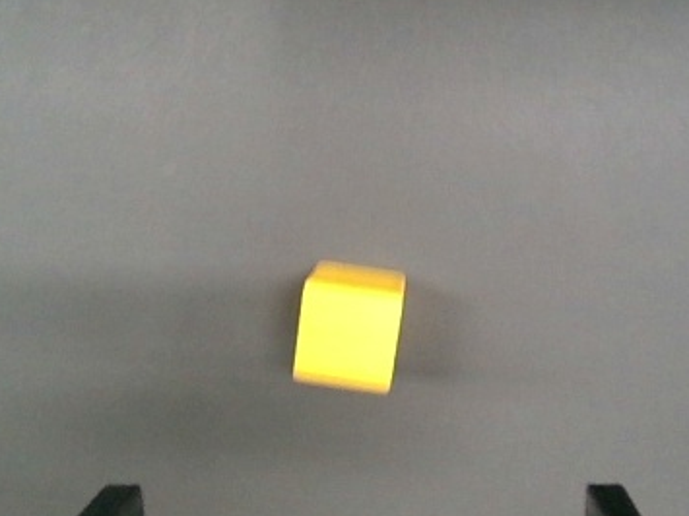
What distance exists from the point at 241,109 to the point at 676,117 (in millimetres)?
237

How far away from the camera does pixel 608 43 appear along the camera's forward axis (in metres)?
0.392

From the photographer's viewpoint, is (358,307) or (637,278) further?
(637,278)

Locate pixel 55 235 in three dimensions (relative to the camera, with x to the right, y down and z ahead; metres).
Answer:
(-0.162, -0.013, 0.435)

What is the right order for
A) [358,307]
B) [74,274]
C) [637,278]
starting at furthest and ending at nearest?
[74,274]
[637,278]
[358,307]

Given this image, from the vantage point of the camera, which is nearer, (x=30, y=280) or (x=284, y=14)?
(x=284, y=14)

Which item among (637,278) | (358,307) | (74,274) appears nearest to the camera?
(358,307)

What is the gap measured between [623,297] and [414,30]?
18.9cm

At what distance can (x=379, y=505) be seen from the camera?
446 millimetres

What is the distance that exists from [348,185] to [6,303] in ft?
0.684

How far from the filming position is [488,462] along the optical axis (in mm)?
436

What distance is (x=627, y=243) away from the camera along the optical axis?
40.9 cm

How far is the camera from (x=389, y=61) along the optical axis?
0.404 m

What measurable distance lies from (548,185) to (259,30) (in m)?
0.179

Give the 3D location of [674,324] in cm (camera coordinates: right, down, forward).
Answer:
(18.7, 3.8, 41.4)

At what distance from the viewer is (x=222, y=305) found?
1.424 ft

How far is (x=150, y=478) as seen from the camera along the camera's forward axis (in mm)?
455

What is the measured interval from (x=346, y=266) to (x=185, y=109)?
12.4 cm

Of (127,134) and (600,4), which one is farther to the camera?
(127,134)

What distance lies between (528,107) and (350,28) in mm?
106

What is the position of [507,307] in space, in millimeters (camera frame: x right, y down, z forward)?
(92, 28, 420)

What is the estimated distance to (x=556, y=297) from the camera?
16.43 inches

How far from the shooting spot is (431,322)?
0.426 m
